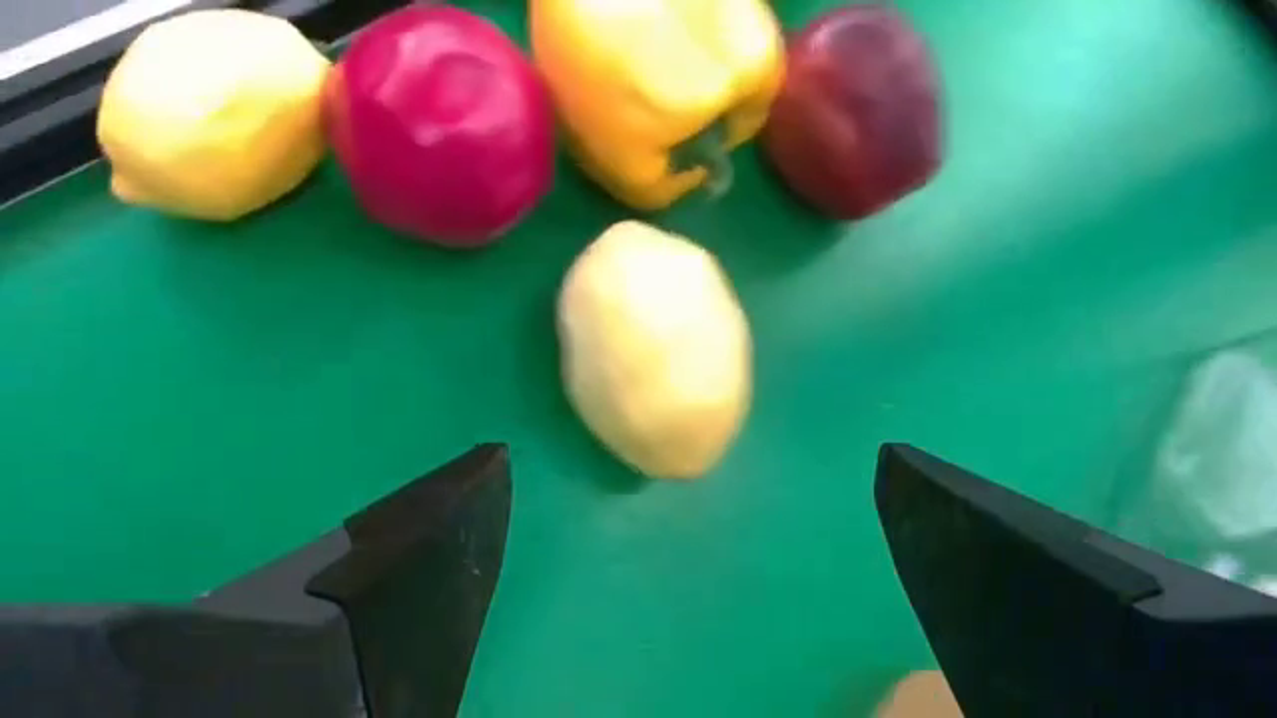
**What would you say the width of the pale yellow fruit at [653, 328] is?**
roughly 5.9 centimetres

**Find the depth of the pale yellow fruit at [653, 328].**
Depth: 18.8 centimetres.

